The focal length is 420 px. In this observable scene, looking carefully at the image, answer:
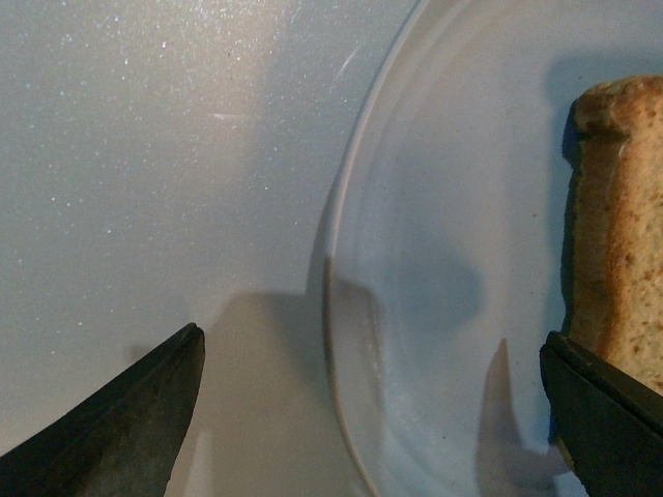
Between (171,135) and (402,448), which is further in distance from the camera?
(402,448)

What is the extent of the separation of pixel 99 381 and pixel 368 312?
0.069 metres

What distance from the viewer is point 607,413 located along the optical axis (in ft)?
0.260

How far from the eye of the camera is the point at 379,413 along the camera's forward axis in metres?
0.114

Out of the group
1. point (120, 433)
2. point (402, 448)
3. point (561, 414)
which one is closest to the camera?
point (120, 433)

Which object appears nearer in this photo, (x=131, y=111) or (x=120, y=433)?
(x=120, y=433)

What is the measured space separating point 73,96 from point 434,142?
85 mm

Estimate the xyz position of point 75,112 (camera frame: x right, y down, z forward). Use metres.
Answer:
(-0.057, -0.032, 0.091)

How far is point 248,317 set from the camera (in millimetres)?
106

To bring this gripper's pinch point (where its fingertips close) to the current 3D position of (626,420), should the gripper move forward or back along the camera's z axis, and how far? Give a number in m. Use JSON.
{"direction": "back", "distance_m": 0.027}

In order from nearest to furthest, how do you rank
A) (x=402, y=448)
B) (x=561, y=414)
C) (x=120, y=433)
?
(x=120, y=433)
(x=561, y=414)
(x=402, y=448)

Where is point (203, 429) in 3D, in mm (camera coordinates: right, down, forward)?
(-34, 46, 109)

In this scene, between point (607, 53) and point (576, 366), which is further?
point (607, 53)

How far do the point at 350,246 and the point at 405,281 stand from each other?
0.018m

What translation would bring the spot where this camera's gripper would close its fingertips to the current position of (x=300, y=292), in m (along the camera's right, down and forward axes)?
(-0.017, -0.012, 0.005)

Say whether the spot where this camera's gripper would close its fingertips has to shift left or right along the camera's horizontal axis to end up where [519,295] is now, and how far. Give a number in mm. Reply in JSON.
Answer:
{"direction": "right", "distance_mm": 45}

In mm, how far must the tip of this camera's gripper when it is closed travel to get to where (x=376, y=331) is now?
9

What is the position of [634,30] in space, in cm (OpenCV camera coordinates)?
(8.2, -6.1, 11.1)

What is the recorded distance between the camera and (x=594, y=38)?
109 mm

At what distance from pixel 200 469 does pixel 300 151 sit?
8.8 centimetres

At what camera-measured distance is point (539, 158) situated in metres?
0.112

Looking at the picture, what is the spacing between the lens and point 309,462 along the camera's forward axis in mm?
116

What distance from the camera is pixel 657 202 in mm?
100

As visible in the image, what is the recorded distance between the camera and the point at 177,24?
0.092m

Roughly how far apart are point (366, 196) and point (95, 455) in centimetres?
7.5

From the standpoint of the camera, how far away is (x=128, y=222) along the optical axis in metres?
0.097

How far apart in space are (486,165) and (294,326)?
0.216 ft
